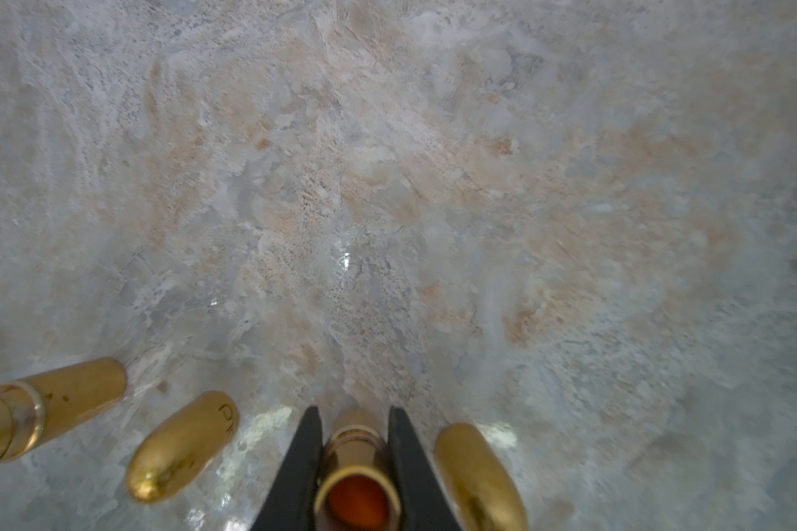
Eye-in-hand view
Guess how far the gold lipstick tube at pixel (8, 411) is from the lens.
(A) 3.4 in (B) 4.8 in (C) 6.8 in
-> A
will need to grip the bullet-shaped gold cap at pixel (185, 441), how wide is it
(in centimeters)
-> 1.8 cm
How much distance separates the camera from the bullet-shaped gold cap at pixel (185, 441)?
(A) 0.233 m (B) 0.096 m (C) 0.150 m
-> B
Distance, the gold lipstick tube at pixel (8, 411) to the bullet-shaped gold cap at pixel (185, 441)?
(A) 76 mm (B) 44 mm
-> B
